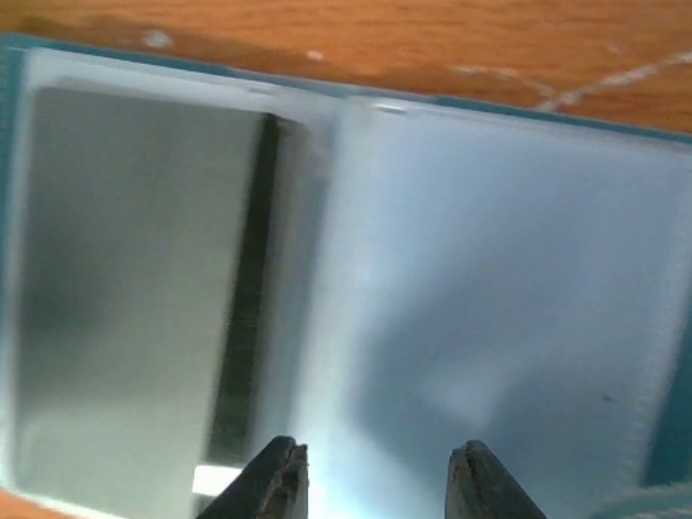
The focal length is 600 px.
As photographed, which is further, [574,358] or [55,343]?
[55,343]

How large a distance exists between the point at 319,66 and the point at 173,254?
0.046 metres

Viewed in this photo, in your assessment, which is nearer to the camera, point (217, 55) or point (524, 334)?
point (524, 334)

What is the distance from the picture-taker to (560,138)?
93mm

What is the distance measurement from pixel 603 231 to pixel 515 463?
0.138ft

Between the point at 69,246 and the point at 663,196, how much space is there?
0.361 feet

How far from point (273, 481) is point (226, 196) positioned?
0.179 ft

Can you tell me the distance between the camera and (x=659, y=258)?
0.090m

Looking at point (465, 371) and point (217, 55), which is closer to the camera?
point (465, 371)

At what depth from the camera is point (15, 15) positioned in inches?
5.57

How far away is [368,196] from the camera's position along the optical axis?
0.343 ft

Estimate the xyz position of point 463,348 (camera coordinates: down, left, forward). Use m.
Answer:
(0.015, -0.020, 0.101)

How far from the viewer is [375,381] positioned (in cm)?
10.7

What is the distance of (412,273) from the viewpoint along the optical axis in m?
0.103

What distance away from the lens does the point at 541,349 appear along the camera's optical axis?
97mm

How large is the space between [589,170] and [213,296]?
70 millimetres

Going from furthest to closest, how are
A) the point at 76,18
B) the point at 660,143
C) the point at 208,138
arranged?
the point at 76,18 > the point at 208,138 > the point at 660,143

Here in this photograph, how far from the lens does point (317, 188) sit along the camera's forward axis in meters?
0.109

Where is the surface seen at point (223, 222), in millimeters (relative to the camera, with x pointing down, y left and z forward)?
(-7, 22, 111)

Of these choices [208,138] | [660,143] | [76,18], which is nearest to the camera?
[660,143]

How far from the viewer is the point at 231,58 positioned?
0.123 metres

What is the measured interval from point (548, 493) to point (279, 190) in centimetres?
7.1

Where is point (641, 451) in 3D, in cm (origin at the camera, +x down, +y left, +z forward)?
(3.2, -4.9, 9.5)
